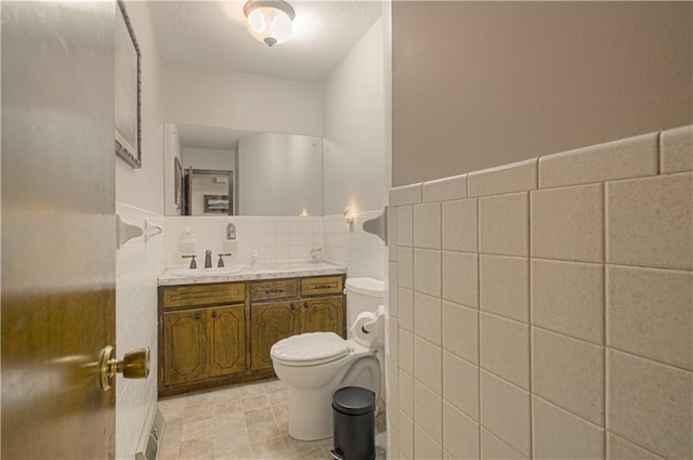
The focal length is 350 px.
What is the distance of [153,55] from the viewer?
7.39 ft

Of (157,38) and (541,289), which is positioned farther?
(157,38)

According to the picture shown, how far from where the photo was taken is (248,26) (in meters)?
2.12

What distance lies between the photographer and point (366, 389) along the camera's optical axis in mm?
1877

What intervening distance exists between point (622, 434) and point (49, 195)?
77 centimetres

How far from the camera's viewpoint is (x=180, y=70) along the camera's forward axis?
2.83 meters

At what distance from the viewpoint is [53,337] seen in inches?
15.5

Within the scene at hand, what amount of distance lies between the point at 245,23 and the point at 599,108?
238cm

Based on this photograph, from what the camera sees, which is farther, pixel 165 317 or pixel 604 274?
pixel 165 317

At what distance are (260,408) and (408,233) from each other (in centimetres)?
181

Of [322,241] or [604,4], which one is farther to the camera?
[322,241]

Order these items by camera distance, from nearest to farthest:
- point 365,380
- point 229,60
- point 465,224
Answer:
point 465,224 → point 365,380 → point 229,60

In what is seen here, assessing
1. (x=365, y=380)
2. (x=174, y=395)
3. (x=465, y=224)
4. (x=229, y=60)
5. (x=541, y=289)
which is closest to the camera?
(x=541, y=289)

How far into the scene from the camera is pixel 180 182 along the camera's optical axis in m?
2.81

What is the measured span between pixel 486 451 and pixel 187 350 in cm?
217

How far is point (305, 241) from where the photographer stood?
322 cm

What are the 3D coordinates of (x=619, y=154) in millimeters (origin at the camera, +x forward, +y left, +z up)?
(471, -368, 102)

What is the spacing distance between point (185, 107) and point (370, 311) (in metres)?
2.20

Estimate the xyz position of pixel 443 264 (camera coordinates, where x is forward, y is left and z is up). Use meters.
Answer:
(0.81, -0.22, -0.08)

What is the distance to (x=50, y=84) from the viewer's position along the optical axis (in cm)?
39

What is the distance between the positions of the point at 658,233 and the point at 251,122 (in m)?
3.04

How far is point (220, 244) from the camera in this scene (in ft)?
9.65

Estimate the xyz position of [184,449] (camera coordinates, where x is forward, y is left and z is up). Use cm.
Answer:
(179, 83, -112)
